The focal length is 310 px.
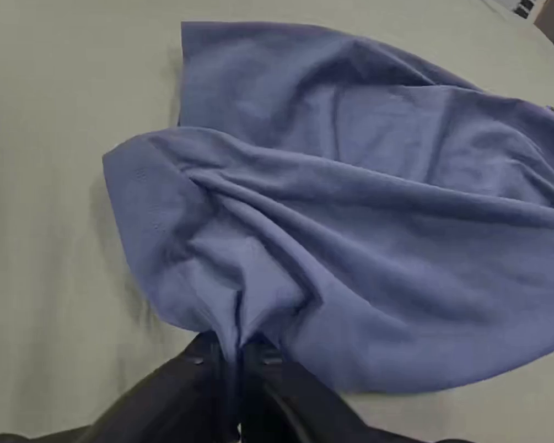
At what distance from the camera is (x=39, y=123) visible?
0.182 m

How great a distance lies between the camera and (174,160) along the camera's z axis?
0.159m

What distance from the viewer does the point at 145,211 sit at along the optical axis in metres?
0.143

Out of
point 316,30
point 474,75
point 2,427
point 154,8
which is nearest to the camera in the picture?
point 2,427

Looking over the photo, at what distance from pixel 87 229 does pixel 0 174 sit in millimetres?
88

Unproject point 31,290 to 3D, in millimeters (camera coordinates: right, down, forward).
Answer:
(-133, 41, 133)

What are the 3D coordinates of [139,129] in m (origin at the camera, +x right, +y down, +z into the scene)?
(-0.095, -0.064, 0.198)

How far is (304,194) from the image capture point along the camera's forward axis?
174 millimetres

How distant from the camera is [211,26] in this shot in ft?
0.709

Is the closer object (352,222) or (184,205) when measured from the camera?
(184,205)

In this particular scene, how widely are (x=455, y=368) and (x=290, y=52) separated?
9.61 inches

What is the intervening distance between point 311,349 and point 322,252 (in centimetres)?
5.1

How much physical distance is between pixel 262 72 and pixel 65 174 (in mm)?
153

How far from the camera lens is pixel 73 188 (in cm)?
16.7

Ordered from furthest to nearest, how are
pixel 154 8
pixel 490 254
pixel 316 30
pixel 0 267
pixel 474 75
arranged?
pixel 474 75
pixel 154 8
pixel 316 30
pixel 490 254
pixel 0 267

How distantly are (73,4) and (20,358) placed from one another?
0.398 m

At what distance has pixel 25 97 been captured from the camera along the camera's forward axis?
7.52 inches

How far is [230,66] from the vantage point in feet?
0.660

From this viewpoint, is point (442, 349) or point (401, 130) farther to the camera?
point (401, 130)

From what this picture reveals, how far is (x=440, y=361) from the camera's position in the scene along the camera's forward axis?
0.154 meters

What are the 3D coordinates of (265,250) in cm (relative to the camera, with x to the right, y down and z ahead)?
(-0.5, 1.4, 15.1)

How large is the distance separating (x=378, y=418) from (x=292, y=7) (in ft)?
1.353
